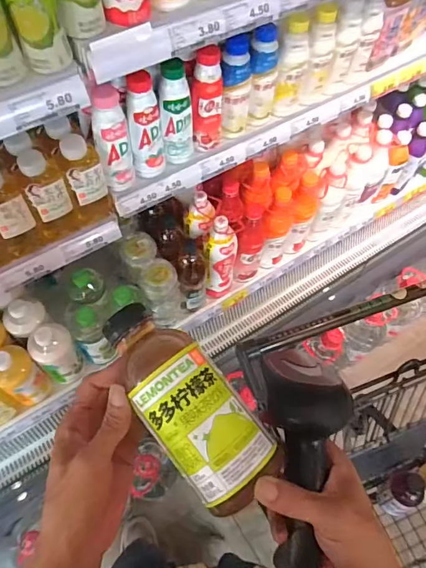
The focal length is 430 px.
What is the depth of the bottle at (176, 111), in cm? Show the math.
Endpoints: (171, 59), (180, 164)
True size ≈ 18.8 cm
Size in the image = √((180 - 171)² + (164 - 59)²) = 105 px
Distance from the camera = focal length · true size / size in the image = 430 · 18.8 / 105 = 77.0 cm
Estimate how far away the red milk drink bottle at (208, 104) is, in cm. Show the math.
Endpoints: (206, 46), (206, 151)
True size ≈ 19.1 cm
Size in the image = 151 - 46 = 105 px
Distance from the camera = focal length · true size / size in the image = 430 · 19.1 / 105 = 78.2 cm
